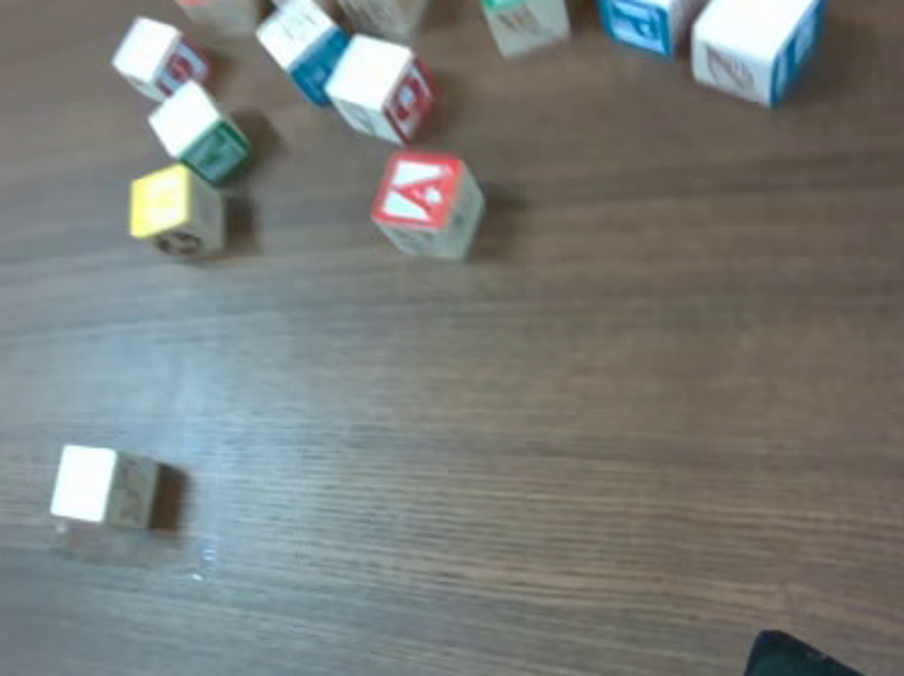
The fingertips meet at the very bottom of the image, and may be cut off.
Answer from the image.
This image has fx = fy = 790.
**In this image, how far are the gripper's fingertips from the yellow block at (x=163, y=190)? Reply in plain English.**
roughly 30.3 cm

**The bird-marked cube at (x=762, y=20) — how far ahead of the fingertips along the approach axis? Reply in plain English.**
Something like 22.3 cm.

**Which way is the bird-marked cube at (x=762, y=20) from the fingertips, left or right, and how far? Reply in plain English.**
That's 13.5 cm right.

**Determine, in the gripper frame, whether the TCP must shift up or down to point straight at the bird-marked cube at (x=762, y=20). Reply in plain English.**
It's up in the gripper's frame.

